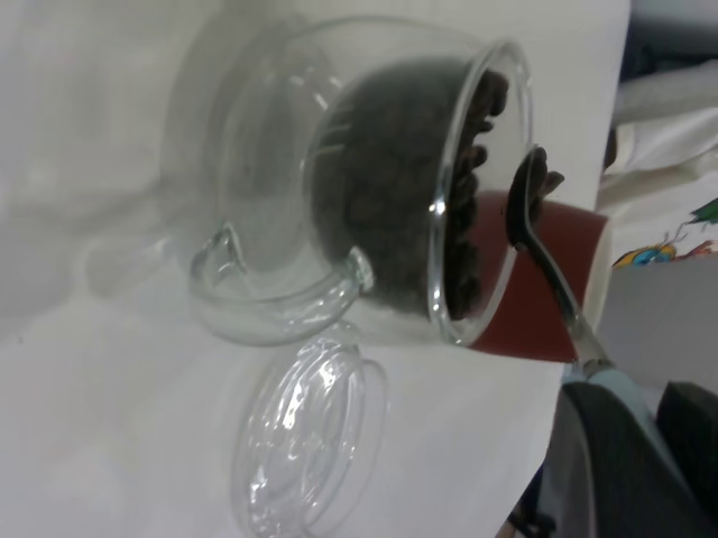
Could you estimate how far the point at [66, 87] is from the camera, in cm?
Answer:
16.2
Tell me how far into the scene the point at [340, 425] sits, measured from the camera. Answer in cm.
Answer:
33.0
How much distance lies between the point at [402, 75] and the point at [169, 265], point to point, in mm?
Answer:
87
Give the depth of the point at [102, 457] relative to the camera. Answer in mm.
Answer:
197
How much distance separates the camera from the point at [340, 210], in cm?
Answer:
18.0
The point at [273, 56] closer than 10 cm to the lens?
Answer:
No.
